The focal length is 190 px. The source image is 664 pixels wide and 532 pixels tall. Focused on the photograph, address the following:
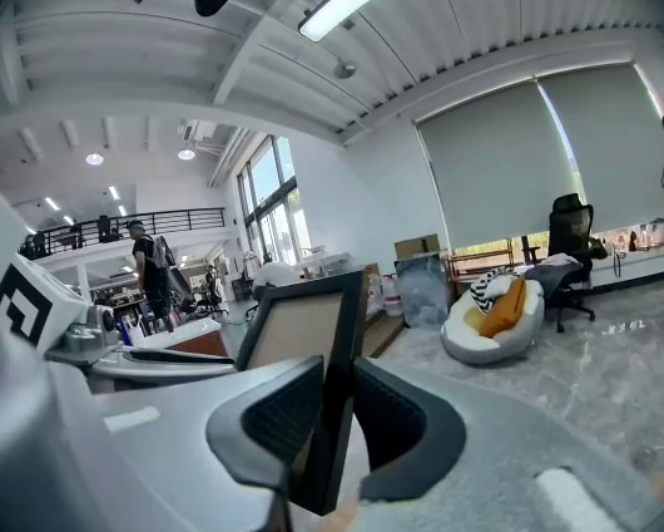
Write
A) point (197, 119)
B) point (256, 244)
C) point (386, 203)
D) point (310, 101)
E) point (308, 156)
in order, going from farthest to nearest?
1. point (256, 244)
2. point (308, 156)
3. point (386, 203)
4. point (310, 101)
5. point (197, 119)

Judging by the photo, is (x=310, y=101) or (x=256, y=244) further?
(x=256, y=244)

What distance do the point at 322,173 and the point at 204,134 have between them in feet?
13.78

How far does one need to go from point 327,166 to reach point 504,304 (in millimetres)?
3017

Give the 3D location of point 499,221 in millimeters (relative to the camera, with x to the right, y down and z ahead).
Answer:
(1881, -501, 1665)

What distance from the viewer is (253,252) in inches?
227.10

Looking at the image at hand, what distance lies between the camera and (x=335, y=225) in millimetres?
3078

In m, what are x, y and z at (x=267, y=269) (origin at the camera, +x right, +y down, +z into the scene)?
(-0.819, 0.040, 2.332)

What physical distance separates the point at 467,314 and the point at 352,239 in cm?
191.7

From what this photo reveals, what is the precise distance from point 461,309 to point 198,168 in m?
8.39

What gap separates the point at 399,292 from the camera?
7.185 ft

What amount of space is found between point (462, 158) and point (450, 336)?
1.99 m

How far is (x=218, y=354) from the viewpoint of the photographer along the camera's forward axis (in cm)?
98.8

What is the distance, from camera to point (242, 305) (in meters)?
4.64

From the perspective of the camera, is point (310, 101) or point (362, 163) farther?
point (362, 163)

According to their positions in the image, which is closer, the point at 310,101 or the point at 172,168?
the point at 310,101

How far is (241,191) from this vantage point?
19.499 feet

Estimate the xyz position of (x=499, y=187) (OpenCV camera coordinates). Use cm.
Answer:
(186.4, -87.7, 158.6)

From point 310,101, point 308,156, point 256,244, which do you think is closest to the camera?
point 310,101

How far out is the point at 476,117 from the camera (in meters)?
1.52

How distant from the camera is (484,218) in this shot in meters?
1.77

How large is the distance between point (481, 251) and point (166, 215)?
8124 millimetres

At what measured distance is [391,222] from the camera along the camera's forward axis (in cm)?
246.1
